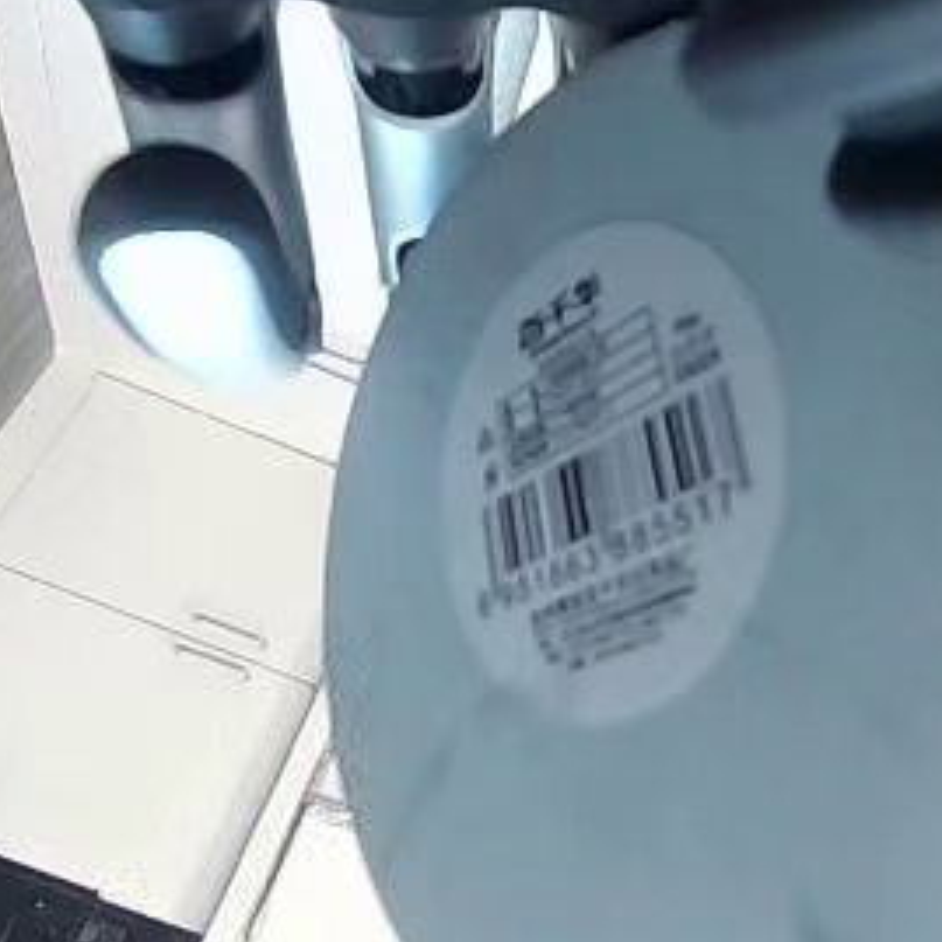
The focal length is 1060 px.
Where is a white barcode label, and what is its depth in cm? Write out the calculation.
Pixel: (614, 432)
Opposite edges: (612, 229), (612, 719)
Size in pixels = 719 - 229 = 490 px
True size ~ 4.1 cm
Depth = focal length * true size / size in pixels = 1060 * 4.1 / 490 = 8.9 cm
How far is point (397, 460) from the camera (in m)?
0.112
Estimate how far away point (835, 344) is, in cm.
7.7
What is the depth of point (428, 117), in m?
0.132
